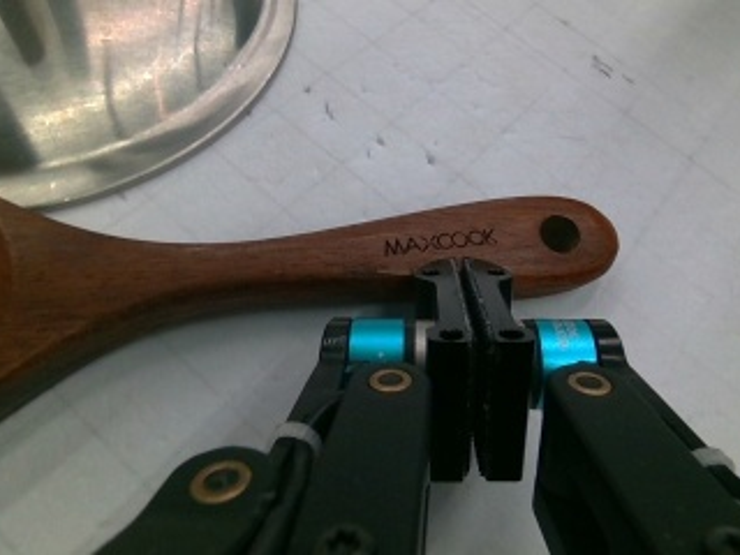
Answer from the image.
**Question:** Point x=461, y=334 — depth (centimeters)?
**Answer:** 7.4 centimeters

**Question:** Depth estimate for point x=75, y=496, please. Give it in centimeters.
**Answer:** 9.3 centimeters

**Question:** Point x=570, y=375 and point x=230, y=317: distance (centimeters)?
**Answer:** 7.1 centimeters

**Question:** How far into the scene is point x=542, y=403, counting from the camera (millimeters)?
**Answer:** 75 millimeters

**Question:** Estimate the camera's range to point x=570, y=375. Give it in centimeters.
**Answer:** 6.7 centimeters

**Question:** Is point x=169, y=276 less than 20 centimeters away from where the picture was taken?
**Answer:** yes

